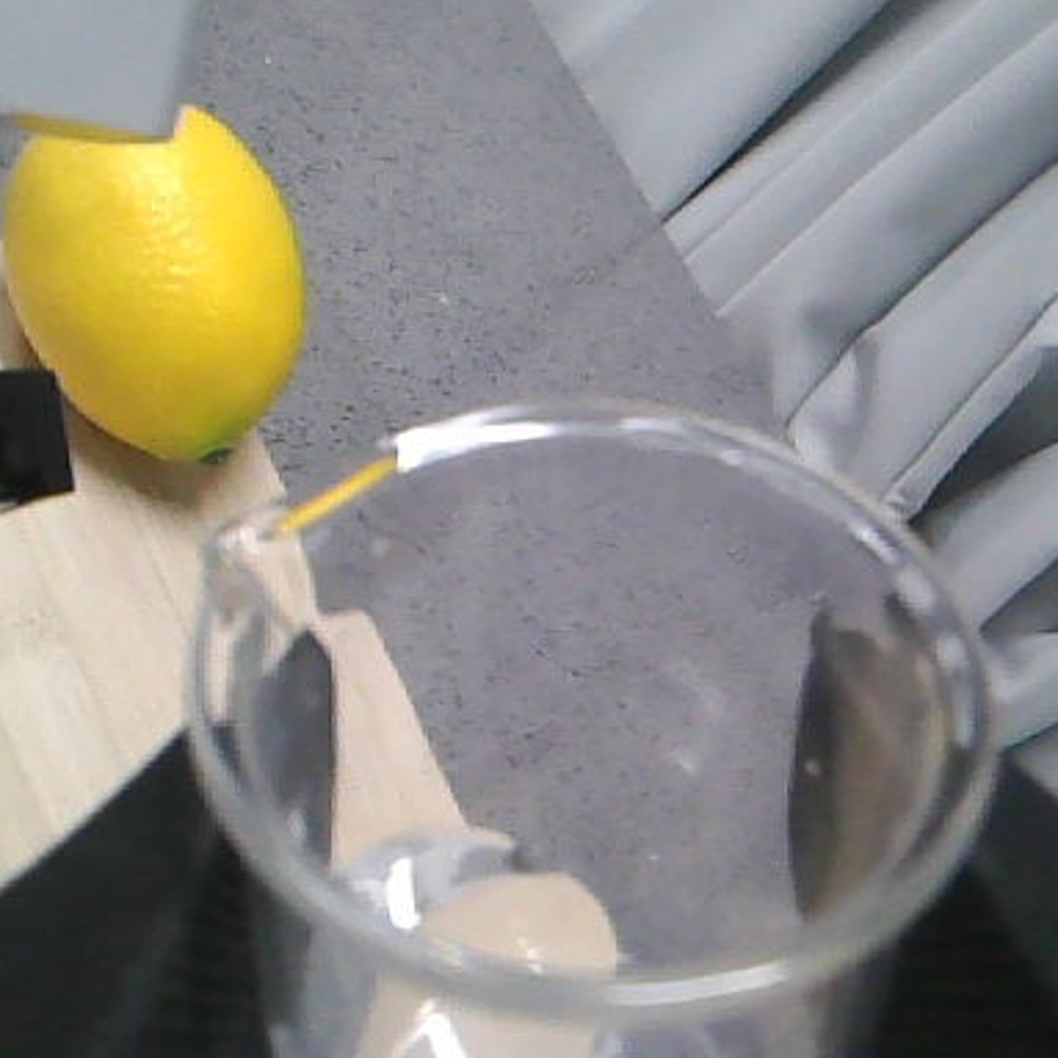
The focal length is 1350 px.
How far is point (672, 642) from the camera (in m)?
0.119
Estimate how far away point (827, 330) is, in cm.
62.8
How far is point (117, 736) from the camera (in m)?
0.283
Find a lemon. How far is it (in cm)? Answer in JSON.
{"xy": [150, 255], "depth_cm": 28.8}
